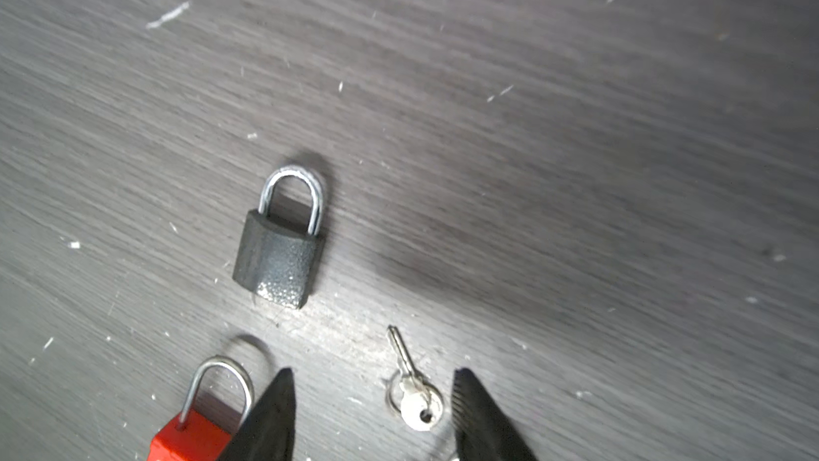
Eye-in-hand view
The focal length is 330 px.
(1) If you push the padlock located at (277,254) toward the centre of the photo, on which side of it are you, right or left?
Solution: Left.
(2) Is the silver key located at (422,402)'s center x pixel coordinate greater than the padlock's?
Solution: Yes.
